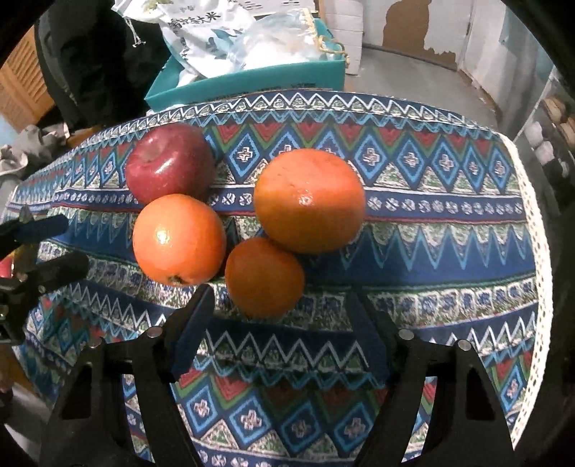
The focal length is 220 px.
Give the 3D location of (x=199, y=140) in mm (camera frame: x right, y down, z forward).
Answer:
(-54, -64, 138)

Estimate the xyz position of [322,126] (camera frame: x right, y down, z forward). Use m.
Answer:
(0.037, -0.090, 0.170)

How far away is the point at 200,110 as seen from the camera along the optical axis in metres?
0.187

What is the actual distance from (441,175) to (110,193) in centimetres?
33.2

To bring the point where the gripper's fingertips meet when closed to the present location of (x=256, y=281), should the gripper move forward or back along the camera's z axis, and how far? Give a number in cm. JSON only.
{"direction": "back", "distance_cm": 1.9}

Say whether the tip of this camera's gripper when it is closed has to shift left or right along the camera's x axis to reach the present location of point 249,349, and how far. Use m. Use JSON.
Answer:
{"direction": "left", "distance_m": 0.020}

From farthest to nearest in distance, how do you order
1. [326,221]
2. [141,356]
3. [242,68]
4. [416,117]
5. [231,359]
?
[242,68], [416,117], [231,359], [326,221], [141,356]

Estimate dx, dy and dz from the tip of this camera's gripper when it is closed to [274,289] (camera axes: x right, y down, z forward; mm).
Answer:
(-3, -8, -20)

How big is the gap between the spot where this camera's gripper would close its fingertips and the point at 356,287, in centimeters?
5.1

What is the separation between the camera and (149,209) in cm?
11.5

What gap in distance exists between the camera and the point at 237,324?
5.50 inches

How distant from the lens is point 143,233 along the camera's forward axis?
113mm

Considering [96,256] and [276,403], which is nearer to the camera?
[276,403]

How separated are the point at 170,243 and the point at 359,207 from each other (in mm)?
102

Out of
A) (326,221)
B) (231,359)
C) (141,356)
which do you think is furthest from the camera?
(231,359)

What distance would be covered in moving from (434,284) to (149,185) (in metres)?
0.206

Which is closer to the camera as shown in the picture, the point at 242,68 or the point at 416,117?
the point at 416,117

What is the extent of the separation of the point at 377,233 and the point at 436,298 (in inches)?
2.58

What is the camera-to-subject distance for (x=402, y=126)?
158 mm

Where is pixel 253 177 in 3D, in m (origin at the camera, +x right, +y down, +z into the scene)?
(-0.020, -0.045, 0.177)

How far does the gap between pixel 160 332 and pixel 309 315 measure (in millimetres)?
93

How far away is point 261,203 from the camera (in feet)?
0.392

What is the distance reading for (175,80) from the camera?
36.0 centimetres

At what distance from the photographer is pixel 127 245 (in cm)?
17.2

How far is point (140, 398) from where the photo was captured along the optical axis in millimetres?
41

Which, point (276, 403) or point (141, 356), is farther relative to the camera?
point (276, 403)

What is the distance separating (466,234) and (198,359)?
223 mm
